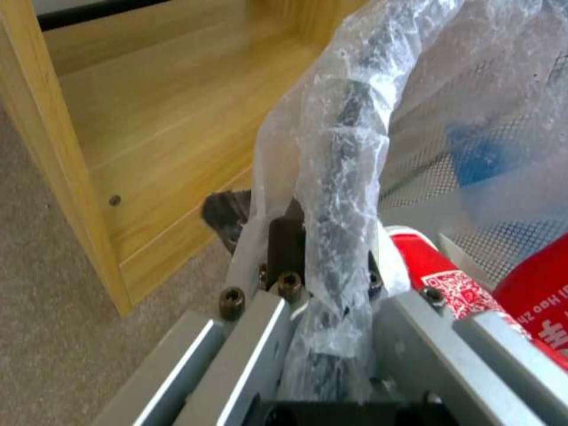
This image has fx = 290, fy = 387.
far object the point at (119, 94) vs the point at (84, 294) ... The point at (119, 94)
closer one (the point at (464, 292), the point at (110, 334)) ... The point at (464, 292)
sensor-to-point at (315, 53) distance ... 68.6 cm
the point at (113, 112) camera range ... 45.5 cm
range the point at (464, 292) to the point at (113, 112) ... 49.9 cm
